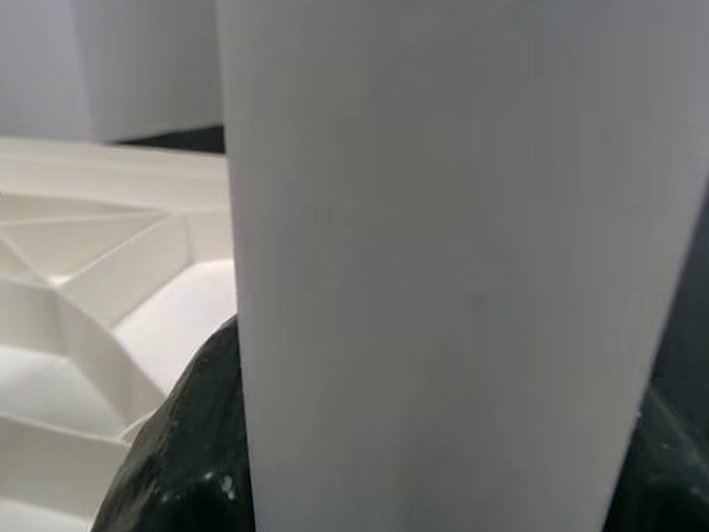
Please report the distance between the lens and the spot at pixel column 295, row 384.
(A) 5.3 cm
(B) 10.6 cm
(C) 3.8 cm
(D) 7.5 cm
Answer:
(A) 5.3 cm
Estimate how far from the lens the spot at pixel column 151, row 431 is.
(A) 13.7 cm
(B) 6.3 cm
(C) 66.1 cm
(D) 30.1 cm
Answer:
(B) 6.3 cm
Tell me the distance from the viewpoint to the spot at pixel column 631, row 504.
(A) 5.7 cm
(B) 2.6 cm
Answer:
(A) 5.7 cm
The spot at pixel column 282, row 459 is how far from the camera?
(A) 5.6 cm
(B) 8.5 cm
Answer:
(A) 5.6 cm
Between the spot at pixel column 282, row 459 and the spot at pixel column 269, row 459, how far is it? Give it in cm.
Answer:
0.2 cm
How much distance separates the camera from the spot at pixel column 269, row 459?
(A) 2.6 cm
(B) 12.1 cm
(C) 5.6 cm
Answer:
(C) 5.6 cm
